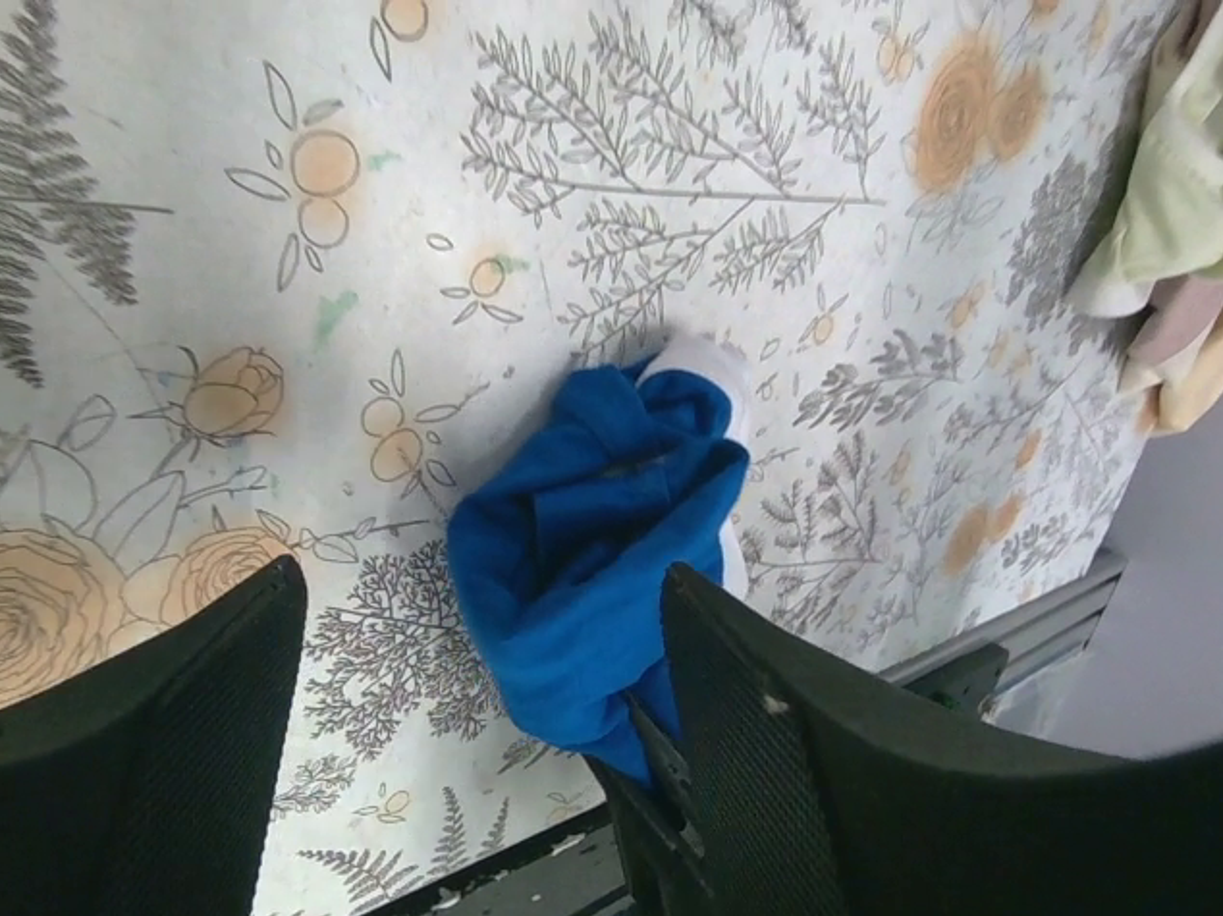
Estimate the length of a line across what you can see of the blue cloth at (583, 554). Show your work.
Actual size ~ 9.3 cm
Edge pixels: (534, 735), (636, 367)
Size in pixels = sqrt((636 - 534)**2 + (735 - 367)**2) = 382 px
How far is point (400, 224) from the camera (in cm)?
15.7
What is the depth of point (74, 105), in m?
0.119
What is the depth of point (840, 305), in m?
0.257
